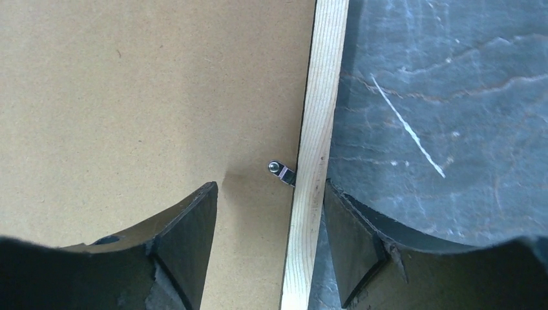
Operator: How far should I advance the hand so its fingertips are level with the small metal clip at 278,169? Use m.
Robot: 0.016 m
